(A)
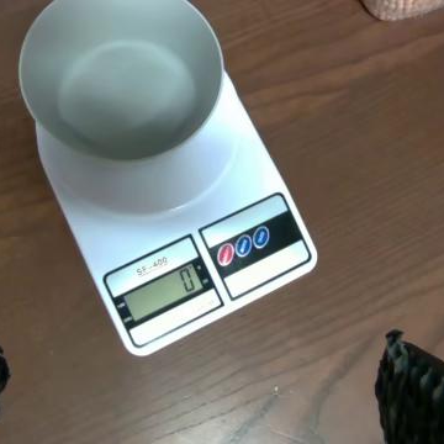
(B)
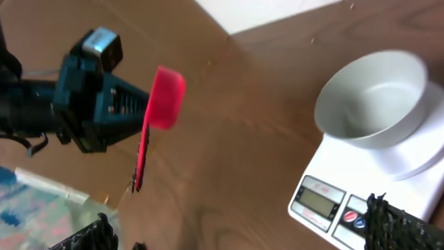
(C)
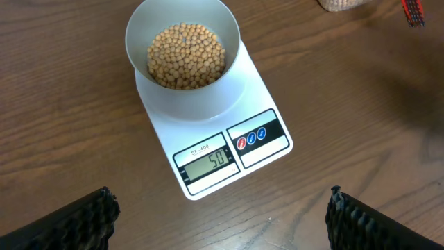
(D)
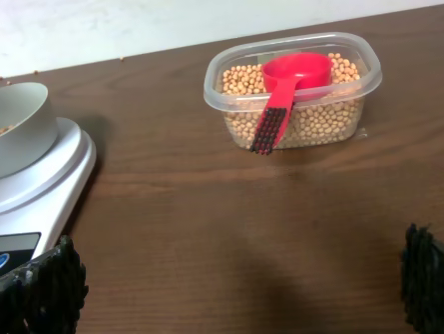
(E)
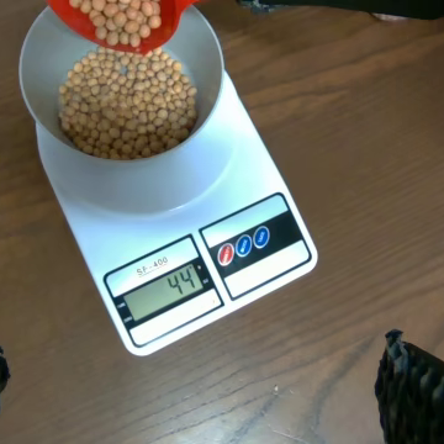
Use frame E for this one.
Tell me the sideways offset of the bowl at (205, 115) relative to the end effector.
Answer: 0.7cm right
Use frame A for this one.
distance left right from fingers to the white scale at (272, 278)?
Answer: 5.6cm right
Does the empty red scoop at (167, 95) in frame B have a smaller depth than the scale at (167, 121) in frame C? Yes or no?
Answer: Yes
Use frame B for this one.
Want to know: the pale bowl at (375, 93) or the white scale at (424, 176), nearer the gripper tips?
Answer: The white scale
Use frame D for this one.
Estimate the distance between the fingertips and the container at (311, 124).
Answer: 22.2cm
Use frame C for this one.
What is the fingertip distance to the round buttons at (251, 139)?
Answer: 19.6cm
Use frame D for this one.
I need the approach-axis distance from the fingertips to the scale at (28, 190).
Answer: 17.9cm
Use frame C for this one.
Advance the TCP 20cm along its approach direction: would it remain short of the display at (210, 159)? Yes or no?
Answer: No
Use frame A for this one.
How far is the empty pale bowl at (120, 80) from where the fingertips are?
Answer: 23.2cm
